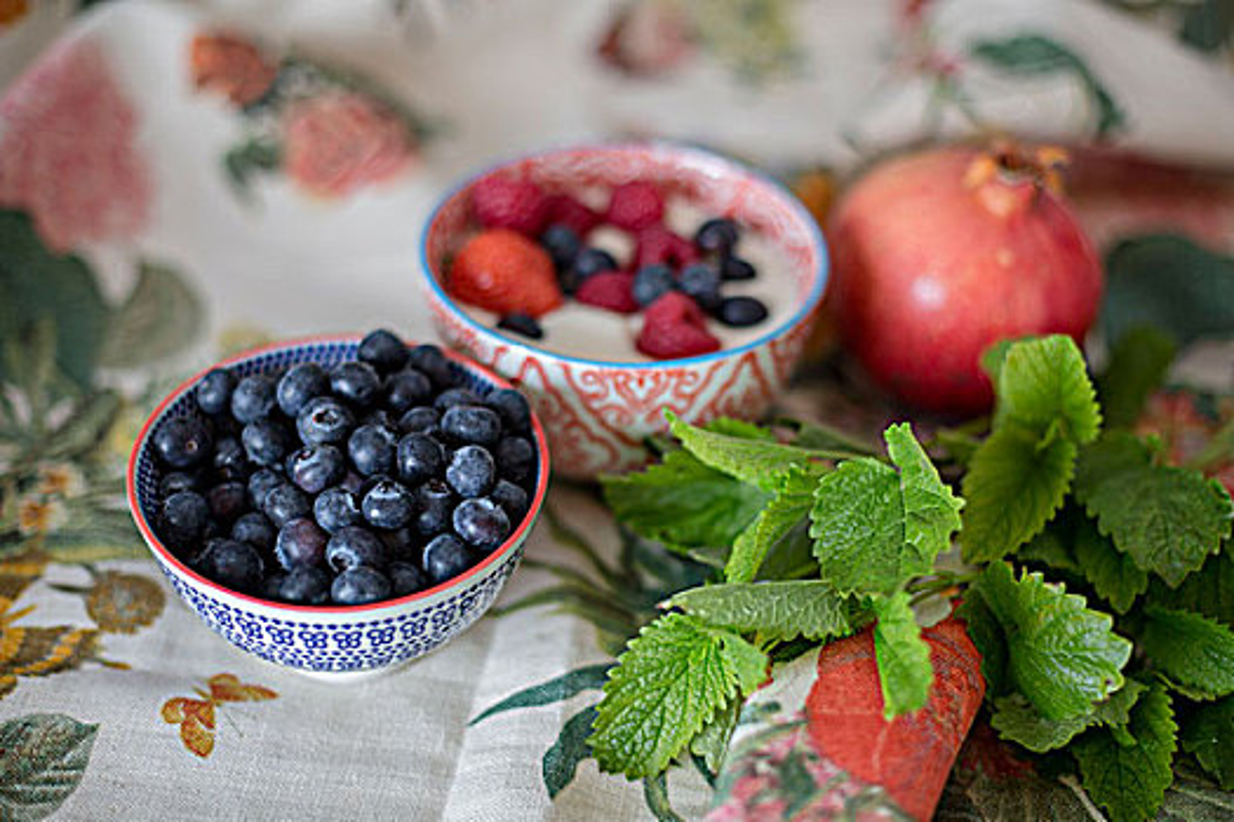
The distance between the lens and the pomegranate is 57.2 centimeters.
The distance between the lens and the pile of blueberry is 46.9 centimeters.
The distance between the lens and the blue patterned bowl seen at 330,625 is 44.2 centimeters.
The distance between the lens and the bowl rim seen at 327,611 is 43.9 centimeters.
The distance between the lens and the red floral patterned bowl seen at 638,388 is 51.8 centimeters.
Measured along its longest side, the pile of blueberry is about 10.6 centimeters.
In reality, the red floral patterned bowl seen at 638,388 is 12.6 centimeters wide.
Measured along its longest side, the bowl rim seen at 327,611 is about 11.3 centimeters.
